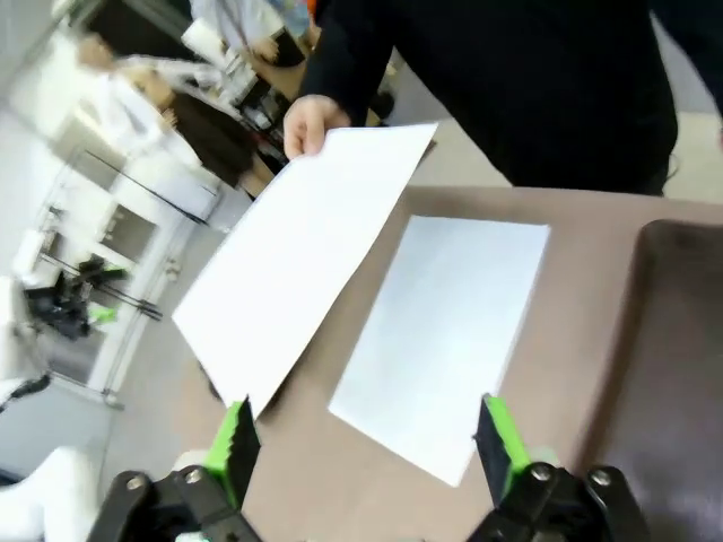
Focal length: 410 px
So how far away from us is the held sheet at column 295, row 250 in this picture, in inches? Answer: 16.1 inches from the camera.
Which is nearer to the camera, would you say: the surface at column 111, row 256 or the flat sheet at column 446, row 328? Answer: The flat sheet at column 446, row 328, it seems.
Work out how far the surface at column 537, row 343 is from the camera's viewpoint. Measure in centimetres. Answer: Approximately 37.4 centimetres.
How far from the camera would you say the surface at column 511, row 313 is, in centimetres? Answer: About 41.0 centimetres from the camera.
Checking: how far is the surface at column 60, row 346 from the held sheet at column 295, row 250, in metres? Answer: They're about 3.942 metres apart.
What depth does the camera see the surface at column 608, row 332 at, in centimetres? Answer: Roughly 32.3 centimetres.
